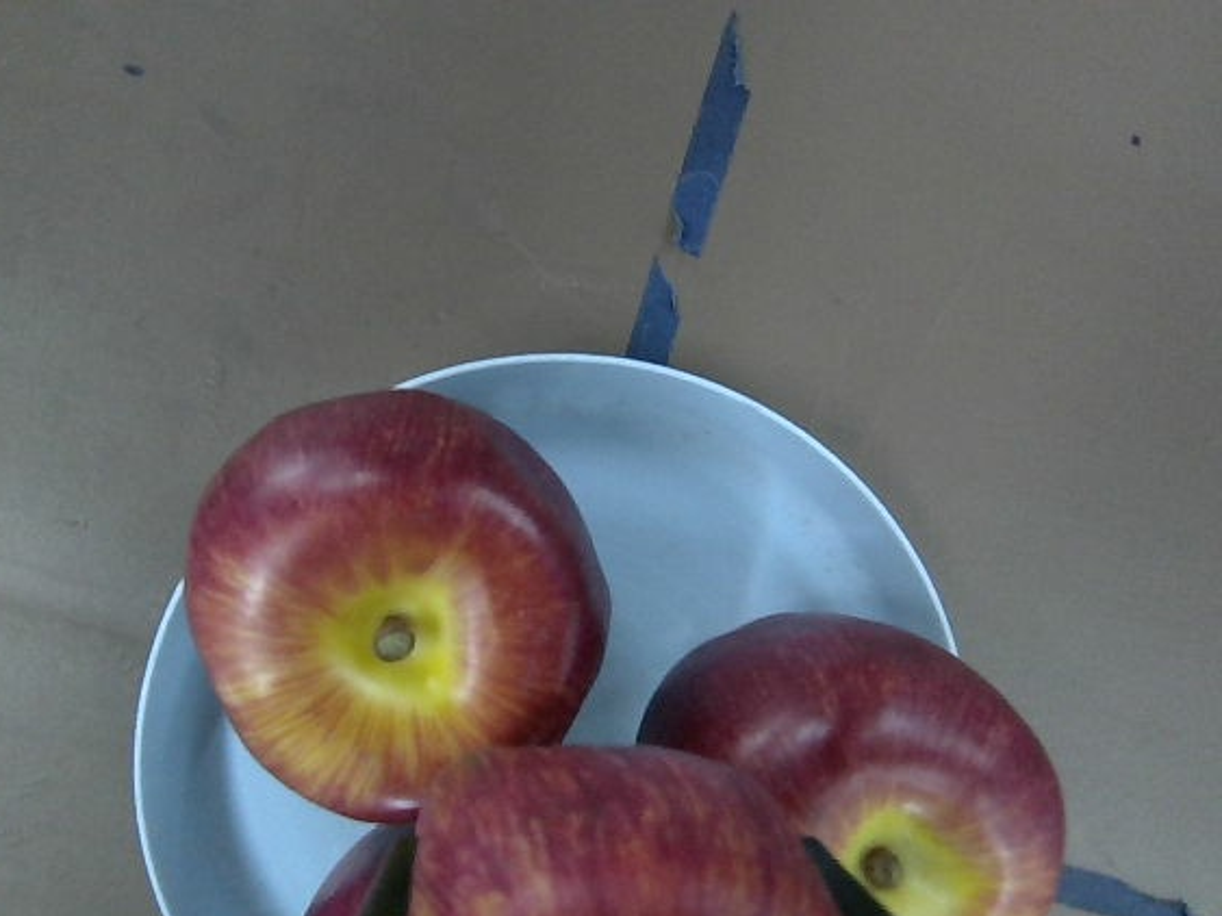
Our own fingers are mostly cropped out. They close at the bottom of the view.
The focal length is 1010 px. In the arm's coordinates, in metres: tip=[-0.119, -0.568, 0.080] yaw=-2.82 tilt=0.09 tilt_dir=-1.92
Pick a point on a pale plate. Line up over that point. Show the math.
Pale plate: at (728, 522)
Spot straight below the gripper: (607, 886)
Error right in the picture ≈ 0.037 m
Error up in the picture ≈ 0.055 m
Picture right, in the arm's axes = (cos(yaw), sin(yaw)) = (cos(-2.82), sin(-2.82)) = (-0.949, -0.316)
Picture up, in the arm's axes = (-sin(yaw), cos(yaw)) = (0.316, -0.949)
Move = error right × picture right + error up × picture up = 0.037 × (-0.949, -0.316) + 0.055 × (0.316, -0.949) = (-0.018, -0.064) m
Goal = tip + move = (-0.119, -0.568) + (-0.018, -0.064) = (-0.137, -0.632) m
Distance to move = √((-0.018)² + (-0.064)²) = 0.066 m
Lined up to begin with (within 0.02 m)? 0.066 ≥ 0.02, so no
